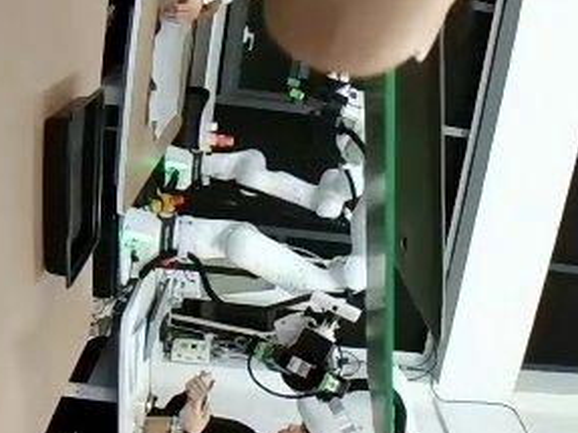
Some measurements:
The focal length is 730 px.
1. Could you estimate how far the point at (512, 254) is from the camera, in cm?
488 cm.
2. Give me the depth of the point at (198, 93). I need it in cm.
389 cm.
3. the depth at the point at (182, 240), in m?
2.06 m.
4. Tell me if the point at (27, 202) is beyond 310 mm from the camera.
Yep.
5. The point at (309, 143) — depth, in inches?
193 in.
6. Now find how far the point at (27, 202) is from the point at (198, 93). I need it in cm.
331 cm.
